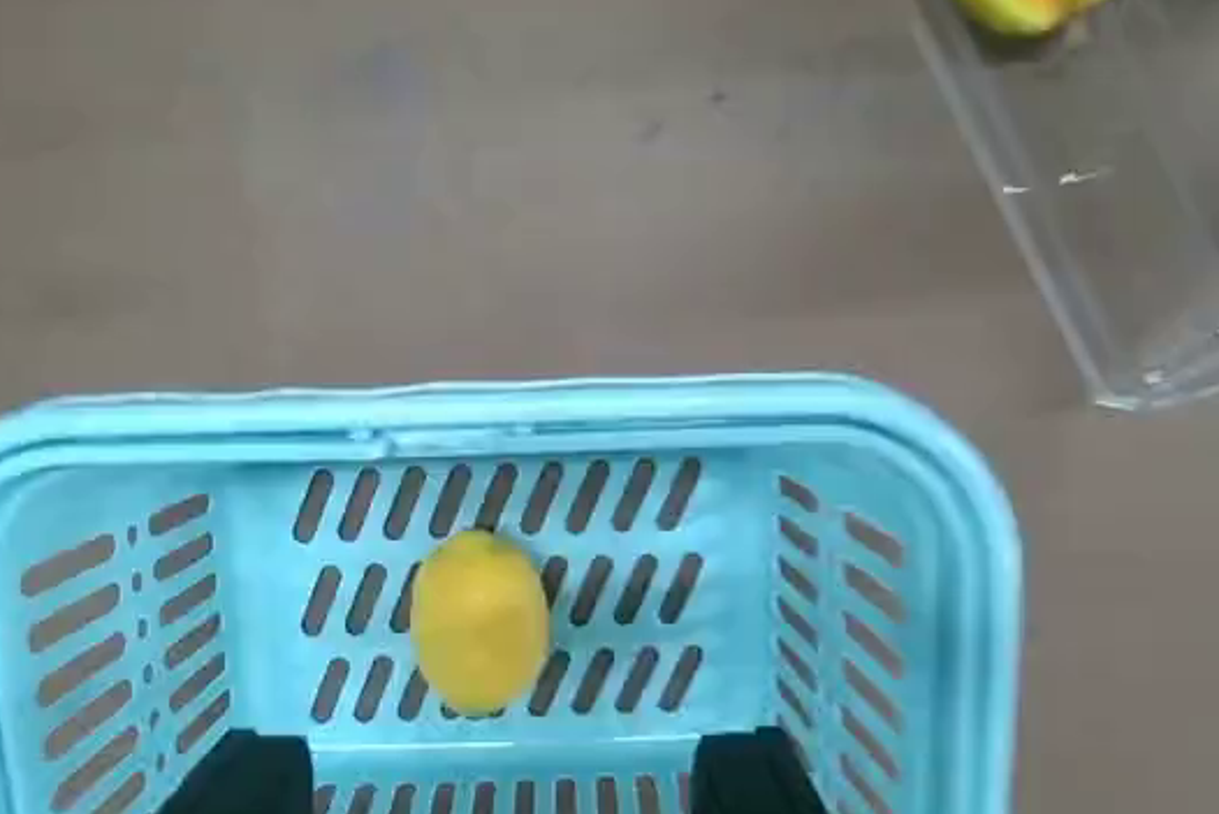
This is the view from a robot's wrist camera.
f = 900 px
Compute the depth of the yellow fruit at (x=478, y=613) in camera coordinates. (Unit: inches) 15.0 inches from the camera.
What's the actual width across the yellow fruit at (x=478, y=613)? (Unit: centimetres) 6.0 centimetres, roughly.
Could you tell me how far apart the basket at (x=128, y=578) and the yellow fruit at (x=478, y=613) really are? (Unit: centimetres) Around 13.8 centimetres, point to point.
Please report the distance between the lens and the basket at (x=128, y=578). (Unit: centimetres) Estimated at 34.2 centimetres.
